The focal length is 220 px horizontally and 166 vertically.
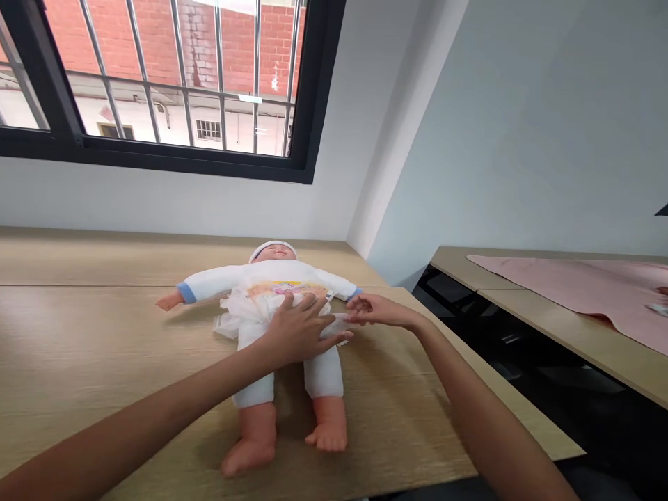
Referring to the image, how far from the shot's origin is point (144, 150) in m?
0.670

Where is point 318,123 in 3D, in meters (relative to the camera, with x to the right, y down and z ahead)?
(-0.051, -0.512, 0.670)

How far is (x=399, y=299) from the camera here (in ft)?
1.973

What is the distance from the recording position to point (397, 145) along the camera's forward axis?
65.5cm

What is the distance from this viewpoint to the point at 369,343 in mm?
414

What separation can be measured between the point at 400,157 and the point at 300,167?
315mm

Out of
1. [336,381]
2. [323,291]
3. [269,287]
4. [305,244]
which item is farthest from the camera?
[305,244]

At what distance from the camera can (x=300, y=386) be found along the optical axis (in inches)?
12.32

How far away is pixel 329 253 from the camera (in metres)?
0.831

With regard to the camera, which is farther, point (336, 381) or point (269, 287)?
point (269, 287)

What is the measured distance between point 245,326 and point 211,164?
31.49 inches

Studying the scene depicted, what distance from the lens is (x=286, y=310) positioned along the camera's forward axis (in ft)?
1.065

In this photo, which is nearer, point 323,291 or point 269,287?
point 269,287

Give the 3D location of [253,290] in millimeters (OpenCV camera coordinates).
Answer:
(-137, 92, 362)

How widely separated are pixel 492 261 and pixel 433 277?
0.242 meters

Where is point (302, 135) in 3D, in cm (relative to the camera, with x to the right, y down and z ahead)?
(-10.3, -48.1, 68.9)

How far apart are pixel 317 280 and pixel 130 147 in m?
0.855

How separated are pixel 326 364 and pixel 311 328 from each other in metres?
0.066

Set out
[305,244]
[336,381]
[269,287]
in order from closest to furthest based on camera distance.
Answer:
1. [336,381]
2. [269,287]
3. [305,244]

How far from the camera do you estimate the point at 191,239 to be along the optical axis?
769mm

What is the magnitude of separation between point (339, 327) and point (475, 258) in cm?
88.3

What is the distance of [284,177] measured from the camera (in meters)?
0.794
